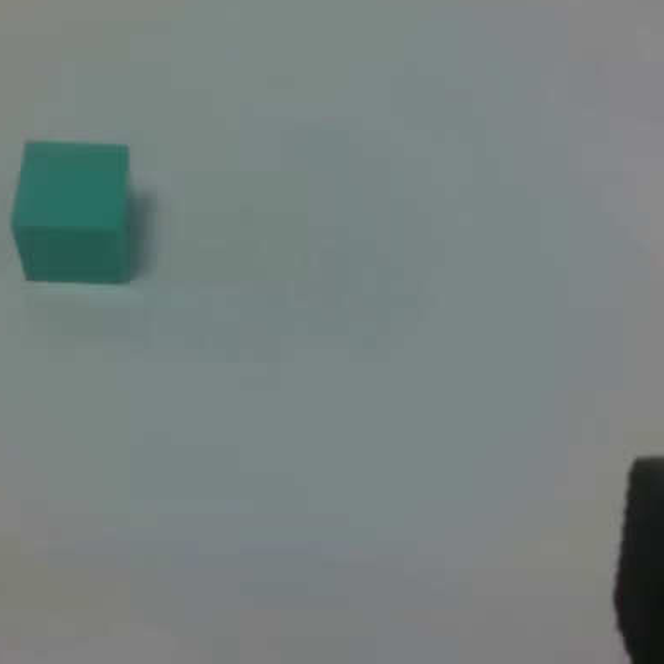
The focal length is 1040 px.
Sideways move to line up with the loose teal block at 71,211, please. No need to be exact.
left: 6 cm
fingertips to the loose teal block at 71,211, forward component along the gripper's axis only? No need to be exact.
26 cm
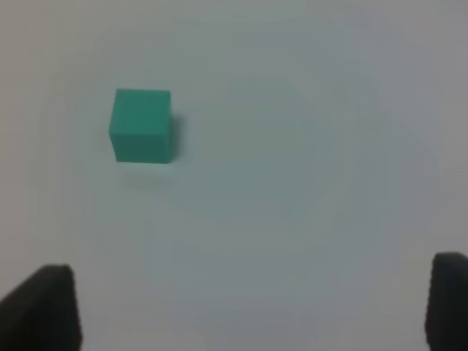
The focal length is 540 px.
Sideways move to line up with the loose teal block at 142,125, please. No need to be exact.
left: 6 cm
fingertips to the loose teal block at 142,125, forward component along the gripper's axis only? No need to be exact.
26 cm
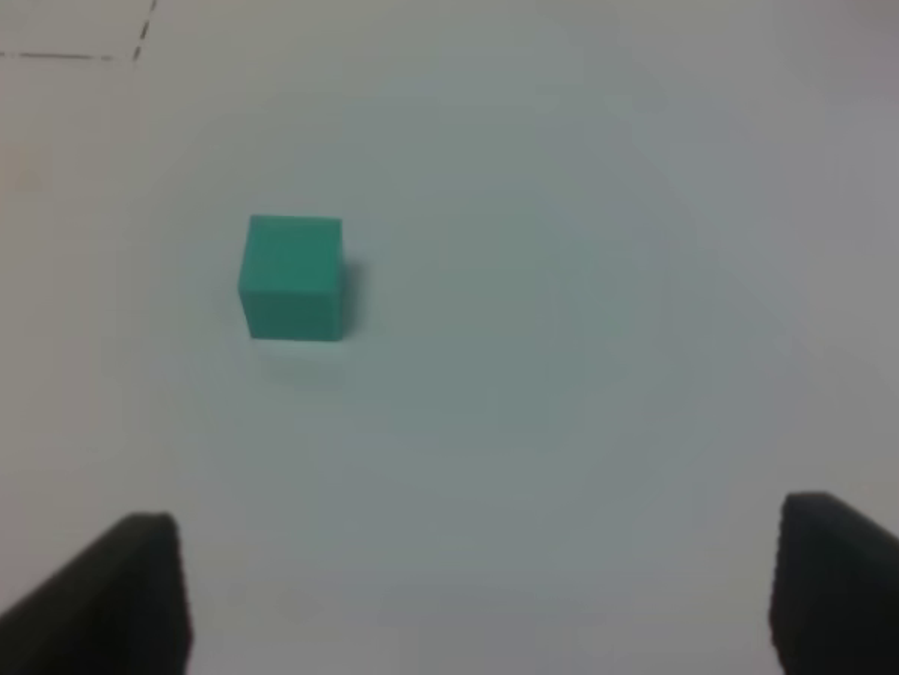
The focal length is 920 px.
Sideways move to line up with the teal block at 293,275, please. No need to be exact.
left: 6 cm
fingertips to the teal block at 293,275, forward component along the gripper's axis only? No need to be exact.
26 cm
